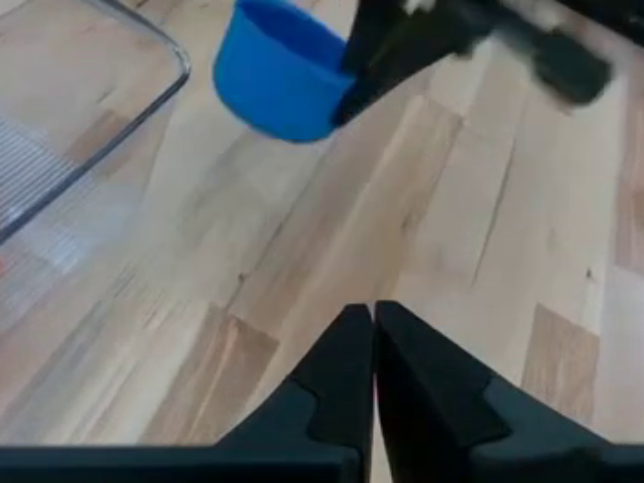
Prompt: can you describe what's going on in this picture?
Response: a dark gripper is holding a blue cup above a wooden surface, with a clear container at the left and the camera's own black gripper fingers at the bottom.

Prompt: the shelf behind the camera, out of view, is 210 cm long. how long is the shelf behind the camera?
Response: 210 cm

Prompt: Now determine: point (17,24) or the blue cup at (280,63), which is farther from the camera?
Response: point (17,24)

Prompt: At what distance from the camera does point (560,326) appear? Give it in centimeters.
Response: roughly 37.3 cm

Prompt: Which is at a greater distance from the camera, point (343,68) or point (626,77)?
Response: point (626,77)

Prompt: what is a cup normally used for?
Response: a cup is normally used for holding drinks.

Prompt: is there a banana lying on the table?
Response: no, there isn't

